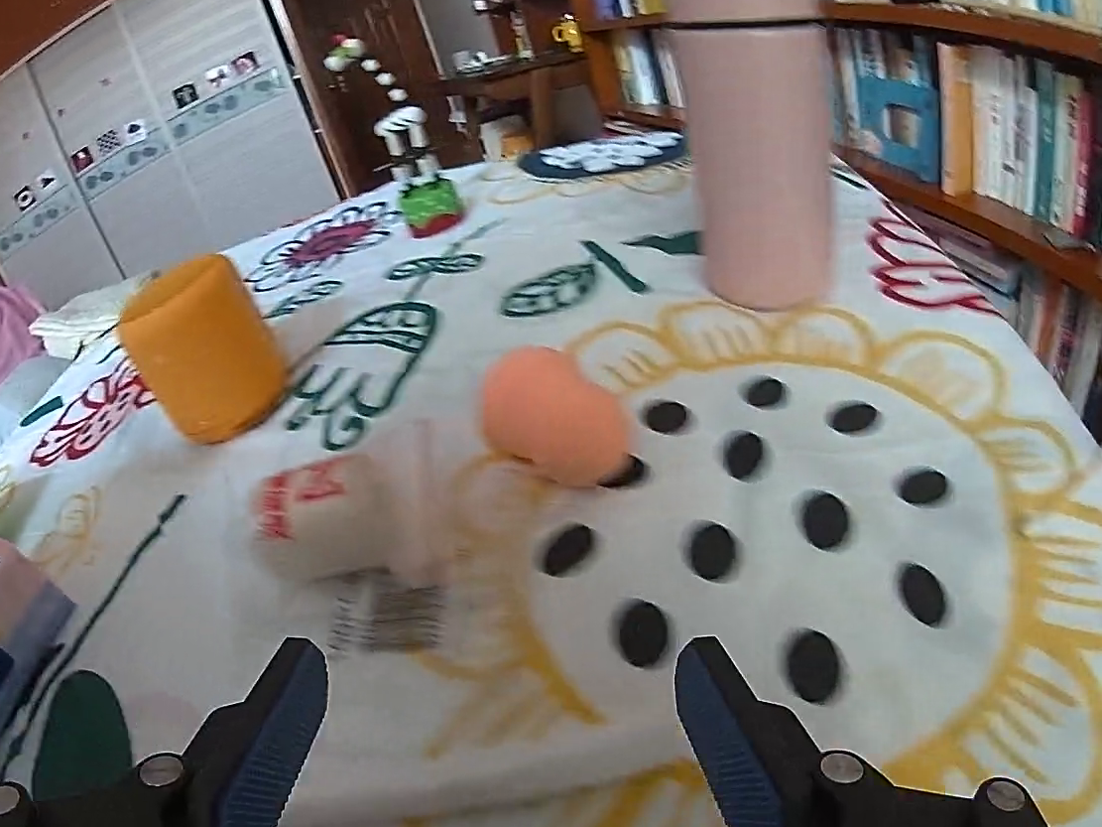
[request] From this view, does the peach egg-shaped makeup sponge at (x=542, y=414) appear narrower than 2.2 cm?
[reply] nope
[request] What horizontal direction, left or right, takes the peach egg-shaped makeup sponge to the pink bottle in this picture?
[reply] right
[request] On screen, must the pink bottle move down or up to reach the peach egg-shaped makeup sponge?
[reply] down
